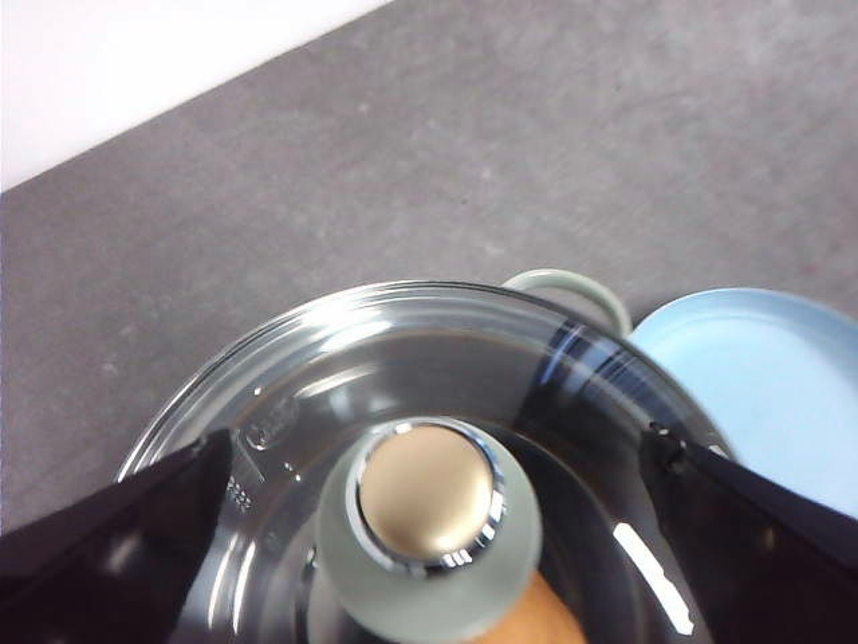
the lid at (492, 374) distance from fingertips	17.0 centimeters
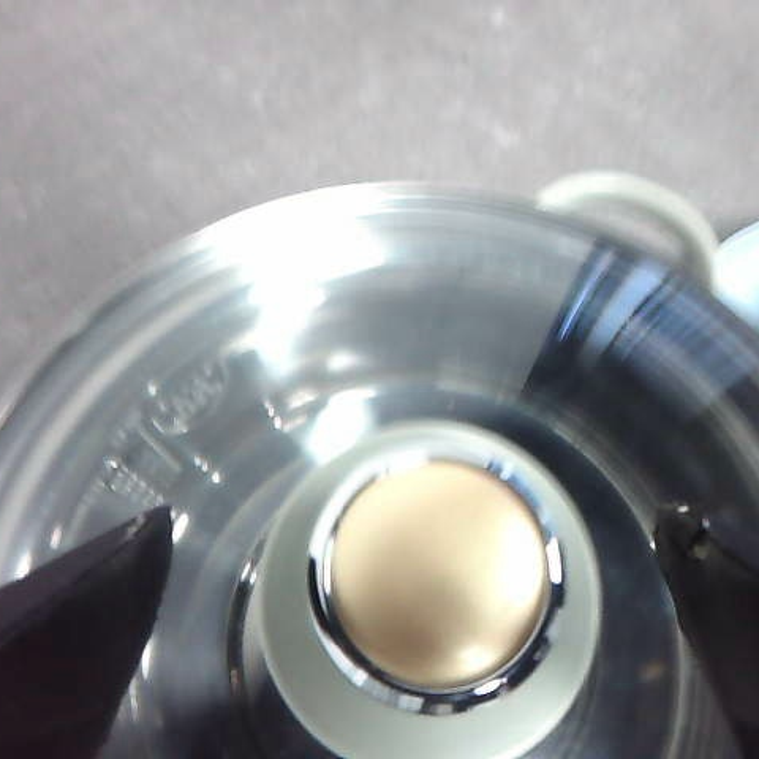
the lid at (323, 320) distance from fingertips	11.8 centimeters
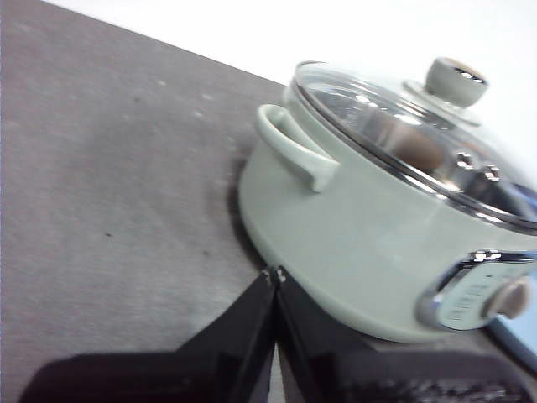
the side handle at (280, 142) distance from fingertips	12.0 centimeters
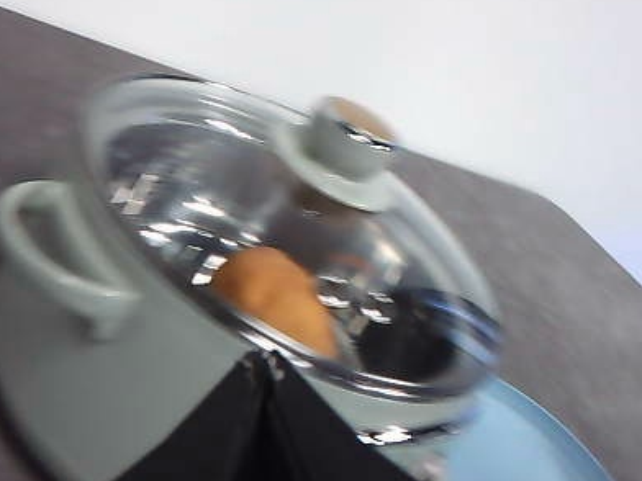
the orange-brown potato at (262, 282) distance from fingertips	24.9 centimeters
